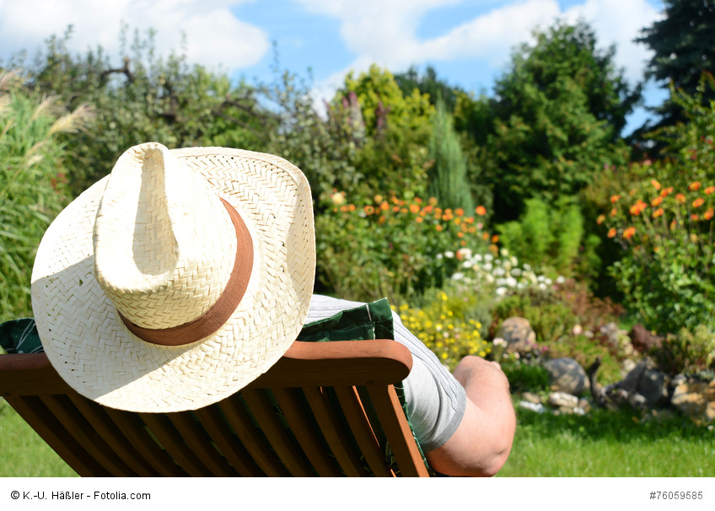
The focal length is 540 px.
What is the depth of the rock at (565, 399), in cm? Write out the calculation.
Edge pixels: (548, 399), (578, 401)
Real span ≈ 24.3 cm
Span in the image = √((578 - 548)² + (401 - 399)²) = 30 px
Depth = focal length · real span / span in the image = 540 · 24.3 / 30 = 437.4 cm
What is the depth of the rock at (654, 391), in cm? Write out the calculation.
Edge pixels: (653, 369), (653, 407)
Real span ≈ 28.1 cm
Span in the image = 407 - 369 = 38 px
Depth = focal length · real span / span in the image = 540 · 28.1 / 38 = 399.3 cm
